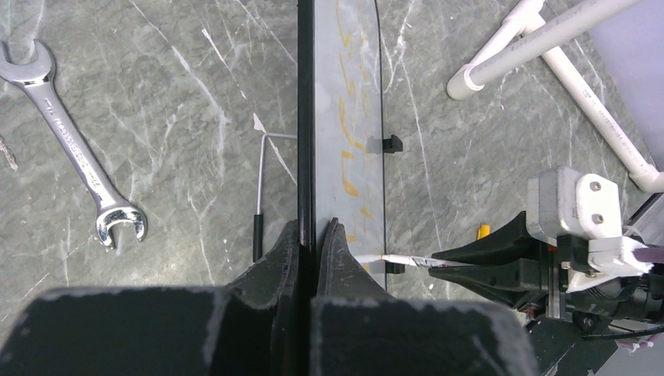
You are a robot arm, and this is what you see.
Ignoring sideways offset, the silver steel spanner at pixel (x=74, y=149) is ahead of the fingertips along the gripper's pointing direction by 15.4 cm.
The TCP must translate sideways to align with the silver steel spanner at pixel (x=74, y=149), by 24.6 cm left.
